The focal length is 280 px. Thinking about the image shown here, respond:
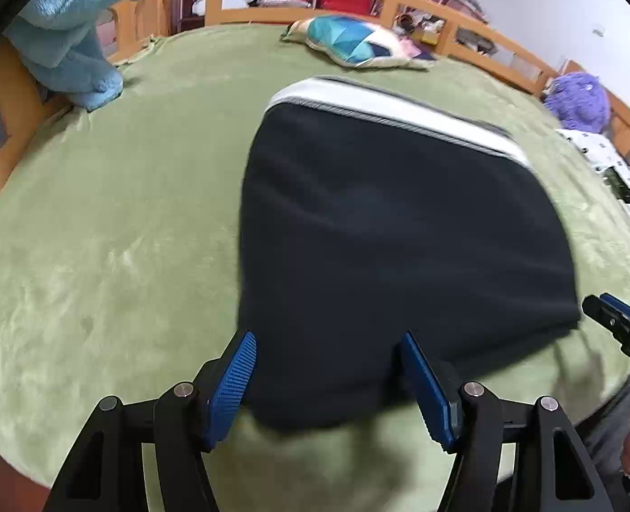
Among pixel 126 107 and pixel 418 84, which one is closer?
pixel 126 107

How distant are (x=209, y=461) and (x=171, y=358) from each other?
6.8 cm

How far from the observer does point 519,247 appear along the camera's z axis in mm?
190

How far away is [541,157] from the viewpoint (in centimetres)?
45.6

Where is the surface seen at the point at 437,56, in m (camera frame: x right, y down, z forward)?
(0.488, -0.826, 0.836)

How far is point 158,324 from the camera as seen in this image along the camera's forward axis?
6.36 inches

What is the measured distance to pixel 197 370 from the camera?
0.487 feet

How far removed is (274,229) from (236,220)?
0.07 meters

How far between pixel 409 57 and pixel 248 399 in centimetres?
81.0

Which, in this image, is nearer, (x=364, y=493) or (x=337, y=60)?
(x=364, y=493)

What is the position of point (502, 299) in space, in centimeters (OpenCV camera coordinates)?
(12.7, 2.9, 15.5)

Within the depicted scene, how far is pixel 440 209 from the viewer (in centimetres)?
19.6

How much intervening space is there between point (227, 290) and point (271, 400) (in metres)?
0.09

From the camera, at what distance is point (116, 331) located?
153 millimetres

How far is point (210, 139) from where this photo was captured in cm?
29.4

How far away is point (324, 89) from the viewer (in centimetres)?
23.9

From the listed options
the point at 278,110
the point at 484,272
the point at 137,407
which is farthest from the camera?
the point at 278,110

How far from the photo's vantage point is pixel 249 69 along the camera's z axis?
1.537 feet

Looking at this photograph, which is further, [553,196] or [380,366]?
[553,196]

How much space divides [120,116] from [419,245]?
479 mm

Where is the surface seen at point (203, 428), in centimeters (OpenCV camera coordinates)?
(-3.1, 4.6, 6.1)

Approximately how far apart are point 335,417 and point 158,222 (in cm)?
20.4

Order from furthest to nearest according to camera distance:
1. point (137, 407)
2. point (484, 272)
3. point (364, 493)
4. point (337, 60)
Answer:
point (337, 60)
point (484, 272)
point (364, 493)
point (137, 407)
